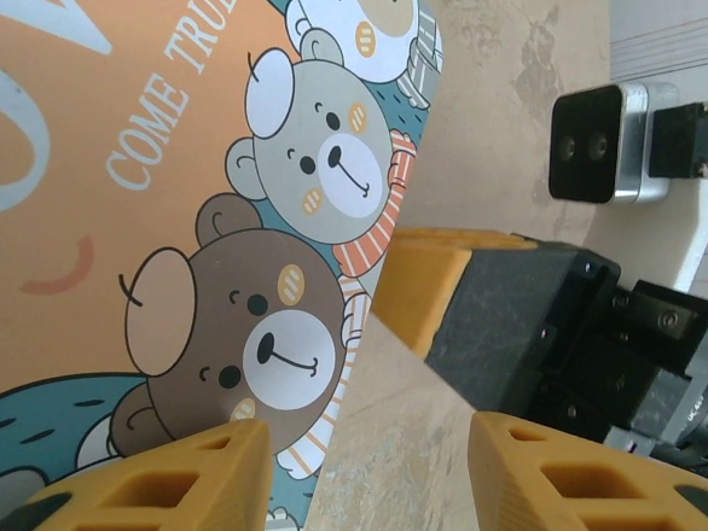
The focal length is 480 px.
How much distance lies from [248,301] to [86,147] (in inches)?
1.61

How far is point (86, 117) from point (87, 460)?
0.184 feet

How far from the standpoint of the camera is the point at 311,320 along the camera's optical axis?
0.366ft

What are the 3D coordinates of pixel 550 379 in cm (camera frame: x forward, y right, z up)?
(15.5, 6.5, -3.8)

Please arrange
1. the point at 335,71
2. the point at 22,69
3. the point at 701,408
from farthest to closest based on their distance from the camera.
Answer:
the point at 701,408, the point at 335,71, the point at 22,69

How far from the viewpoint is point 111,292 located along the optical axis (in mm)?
80

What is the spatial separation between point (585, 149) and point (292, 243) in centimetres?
12.4

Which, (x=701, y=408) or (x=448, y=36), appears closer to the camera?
(x=701, y=408)

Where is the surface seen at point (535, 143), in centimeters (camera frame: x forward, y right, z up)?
(37.4, 14.5, 9.8)

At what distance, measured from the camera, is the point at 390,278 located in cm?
14.8

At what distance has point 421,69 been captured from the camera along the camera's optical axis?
13.8cm

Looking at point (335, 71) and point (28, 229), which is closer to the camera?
point (28, 229)

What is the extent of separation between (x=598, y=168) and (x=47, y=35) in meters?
0.16

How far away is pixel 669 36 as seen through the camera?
0.52 metres

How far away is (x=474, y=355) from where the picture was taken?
0.478 feet

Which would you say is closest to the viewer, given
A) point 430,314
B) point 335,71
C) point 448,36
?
point 335,71

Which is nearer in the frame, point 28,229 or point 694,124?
point 28,229

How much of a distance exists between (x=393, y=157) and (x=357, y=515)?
187 mm

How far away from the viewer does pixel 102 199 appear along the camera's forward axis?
78 mm

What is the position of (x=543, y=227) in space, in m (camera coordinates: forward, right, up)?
(0.391, 0.158, 0.032)

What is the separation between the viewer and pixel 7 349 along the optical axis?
0.07 metres

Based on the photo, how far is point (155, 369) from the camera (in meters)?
0.09

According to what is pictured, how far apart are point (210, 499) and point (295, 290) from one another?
5.2 centimetres
